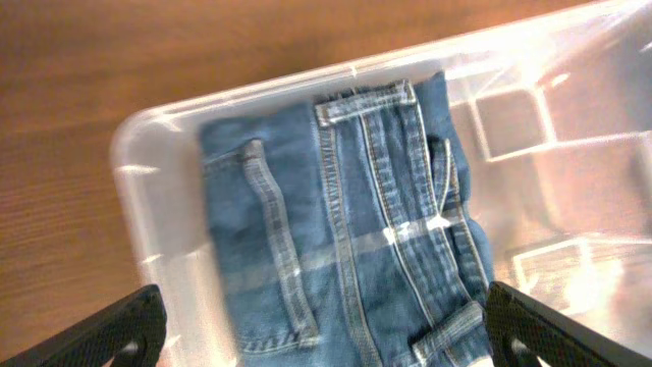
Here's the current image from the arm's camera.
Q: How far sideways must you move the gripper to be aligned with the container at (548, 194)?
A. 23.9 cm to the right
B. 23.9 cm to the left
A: A
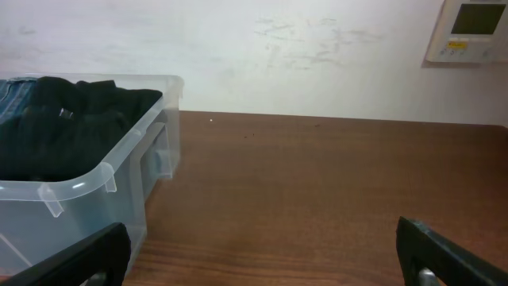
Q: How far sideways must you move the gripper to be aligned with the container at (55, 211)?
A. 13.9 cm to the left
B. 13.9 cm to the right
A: A
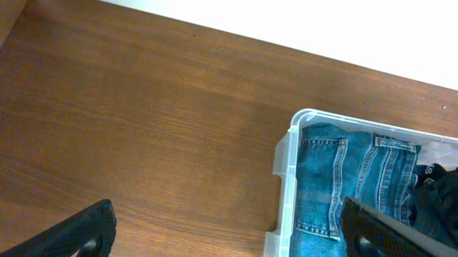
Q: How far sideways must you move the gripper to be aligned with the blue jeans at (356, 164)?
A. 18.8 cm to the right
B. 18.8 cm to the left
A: A
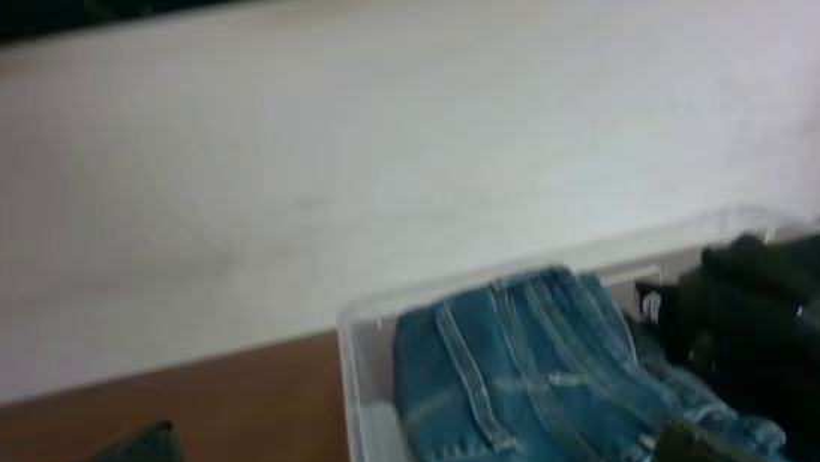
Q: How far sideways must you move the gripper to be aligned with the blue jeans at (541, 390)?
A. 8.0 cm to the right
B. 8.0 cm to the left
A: A
